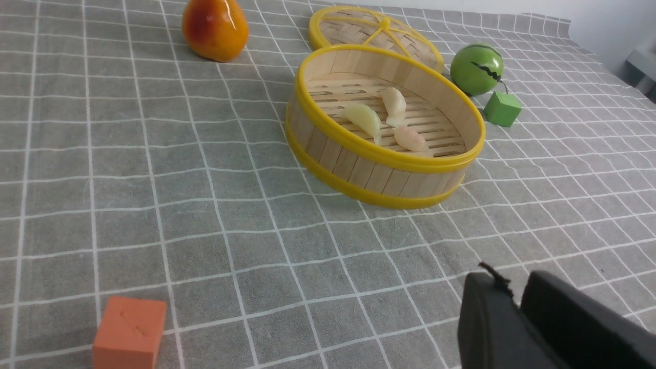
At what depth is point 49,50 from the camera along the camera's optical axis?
1.659 ft

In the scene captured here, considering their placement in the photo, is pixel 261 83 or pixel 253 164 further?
pixel 261 83

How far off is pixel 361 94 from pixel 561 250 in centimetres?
30.6

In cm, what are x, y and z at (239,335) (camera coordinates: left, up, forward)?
(6.8, -10.8, 34.4)

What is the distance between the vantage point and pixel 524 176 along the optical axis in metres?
0.65

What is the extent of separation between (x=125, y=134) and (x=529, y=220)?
0.47m

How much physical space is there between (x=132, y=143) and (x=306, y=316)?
0.772 feet

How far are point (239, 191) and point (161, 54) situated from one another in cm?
23.7

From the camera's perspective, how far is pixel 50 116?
0.44 m

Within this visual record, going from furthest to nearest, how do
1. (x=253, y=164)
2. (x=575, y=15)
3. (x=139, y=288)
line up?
(x=575, y=15) → (x=253, y=164) → (x=139, y=288)

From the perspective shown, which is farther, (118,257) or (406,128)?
(406,128)

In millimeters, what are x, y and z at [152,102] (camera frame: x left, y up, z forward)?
(191, 95, 496)

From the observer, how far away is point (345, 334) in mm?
370

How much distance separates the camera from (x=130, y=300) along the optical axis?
0.30 metres

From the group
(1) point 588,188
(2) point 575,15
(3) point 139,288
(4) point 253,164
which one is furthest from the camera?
(2) point 575,15

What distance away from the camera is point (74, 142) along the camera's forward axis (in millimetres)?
424

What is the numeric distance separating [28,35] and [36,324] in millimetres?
365

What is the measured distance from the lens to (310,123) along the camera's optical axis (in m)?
0.47

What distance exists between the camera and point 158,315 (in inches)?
11.76

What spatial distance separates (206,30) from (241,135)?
14.3cm

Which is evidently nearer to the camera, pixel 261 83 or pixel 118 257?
pixel 118 257

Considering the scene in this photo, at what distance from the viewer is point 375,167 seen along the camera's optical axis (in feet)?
1.48

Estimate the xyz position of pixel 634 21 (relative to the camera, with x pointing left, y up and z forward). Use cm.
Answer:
(-74.1, 41.4, 113.4)
